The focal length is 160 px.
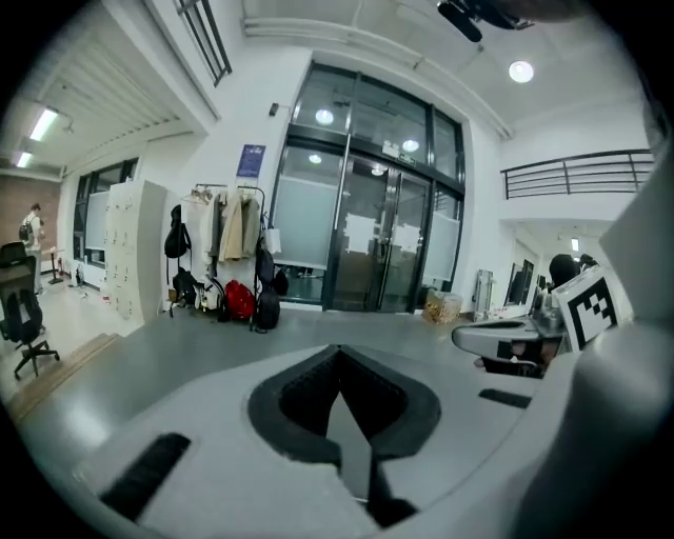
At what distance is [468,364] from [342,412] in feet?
5.118

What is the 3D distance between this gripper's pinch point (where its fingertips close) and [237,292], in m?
1.785

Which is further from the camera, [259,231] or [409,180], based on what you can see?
[409,180]

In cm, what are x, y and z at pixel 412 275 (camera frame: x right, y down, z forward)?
(138.8, 13.6, 282.7)

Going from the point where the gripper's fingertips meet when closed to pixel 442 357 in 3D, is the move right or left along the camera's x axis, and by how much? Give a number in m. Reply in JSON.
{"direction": "right", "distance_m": 1.223}

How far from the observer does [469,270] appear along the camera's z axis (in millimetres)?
2776

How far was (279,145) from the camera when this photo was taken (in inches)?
69.79

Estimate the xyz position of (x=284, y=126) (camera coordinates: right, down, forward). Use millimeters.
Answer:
(-753, -1998, 1746)

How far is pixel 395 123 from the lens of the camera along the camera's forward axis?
2339 mm

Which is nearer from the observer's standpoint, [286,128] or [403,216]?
[286,128]

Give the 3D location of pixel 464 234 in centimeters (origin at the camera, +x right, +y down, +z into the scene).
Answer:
(269.0, -72.0, 282.5)

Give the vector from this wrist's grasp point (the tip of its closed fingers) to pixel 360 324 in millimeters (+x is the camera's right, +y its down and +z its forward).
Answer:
(314, 763, 2090)

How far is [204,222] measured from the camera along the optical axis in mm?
1309

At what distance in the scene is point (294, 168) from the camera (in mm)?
2142

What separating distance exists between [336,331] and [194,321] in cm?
173.1

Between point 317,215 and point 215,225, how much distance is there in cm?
138.7

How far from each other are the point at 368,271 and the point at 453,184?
8.631ft

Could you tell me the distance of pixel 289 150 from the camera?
2068 mm

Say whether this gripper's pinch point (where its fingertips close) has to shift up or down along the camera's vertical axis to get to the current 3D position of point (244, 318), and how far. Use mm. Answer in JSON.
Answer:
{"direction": "down", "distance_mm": 573}

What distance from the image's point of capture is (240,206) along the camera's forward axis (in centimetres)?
141.5

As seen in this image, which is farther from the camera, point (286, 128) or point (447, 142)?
point (447, 142)

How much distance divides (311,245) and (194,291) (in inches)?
65.39

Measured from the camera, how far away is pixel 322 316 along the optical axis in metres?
2.293

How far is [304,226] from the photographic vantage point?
7.576 feet

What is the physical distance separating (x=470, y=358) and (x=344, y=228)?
2492 millimetres
